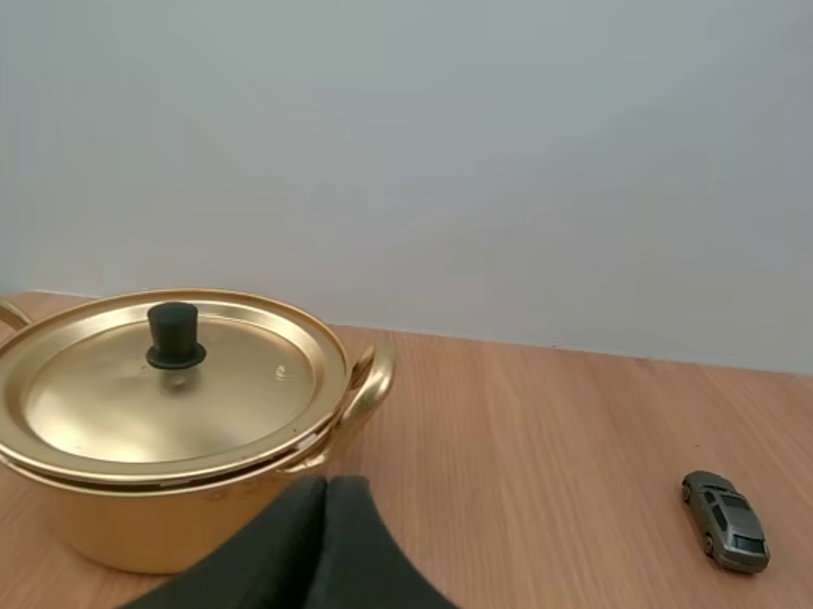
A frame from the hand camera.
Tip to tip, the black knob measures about 0.030m.
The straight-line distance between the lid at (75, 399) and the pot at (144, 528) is 0.065m.
